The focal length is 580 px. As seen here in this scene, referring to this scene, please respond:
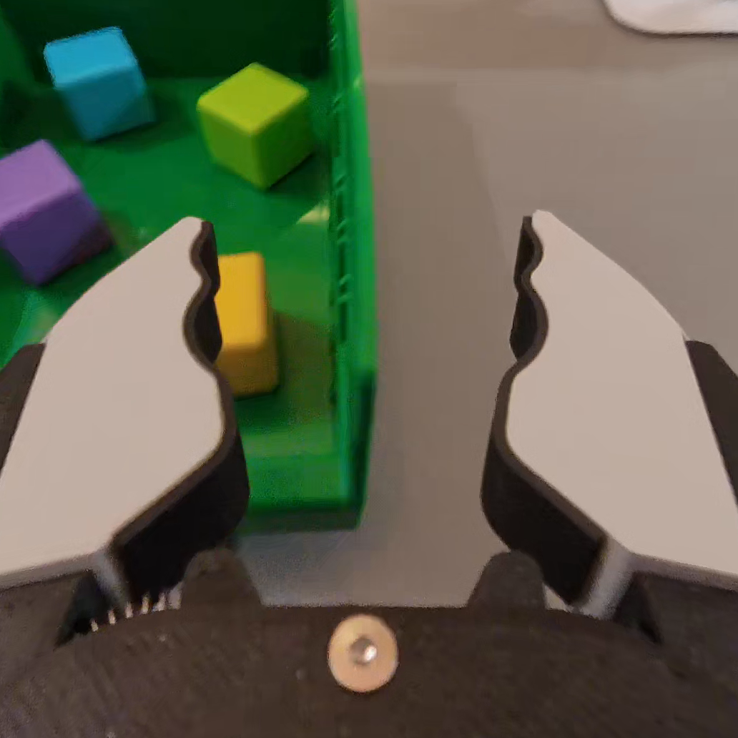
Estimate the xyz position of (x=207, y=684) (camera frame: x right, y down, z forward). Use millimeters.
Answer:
(-14, 25, 54)

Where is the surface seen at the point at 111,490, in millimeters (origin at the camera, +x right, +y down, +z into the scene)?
(-30, 13, 72)

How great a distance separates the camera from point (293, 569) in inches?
8.44

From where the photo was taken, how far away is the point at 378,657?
5.8 centimetres

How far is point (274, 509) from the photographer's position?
0.563ft

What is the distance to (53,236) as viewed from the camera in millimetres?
246

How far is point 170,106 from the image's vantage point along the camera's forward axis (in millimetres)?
326

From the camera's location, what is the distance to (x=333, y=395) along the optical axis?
0.236 metres

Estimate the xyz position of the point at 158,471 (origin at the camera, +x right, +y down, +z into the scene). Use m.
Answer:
(-0.026, 0.011, 0.074)

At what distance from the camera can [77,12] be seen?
0.986 feet

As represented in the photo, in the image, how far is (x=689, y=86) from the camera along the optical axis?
0.341 metres

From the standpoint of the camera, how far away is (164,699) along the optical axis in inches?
2.10
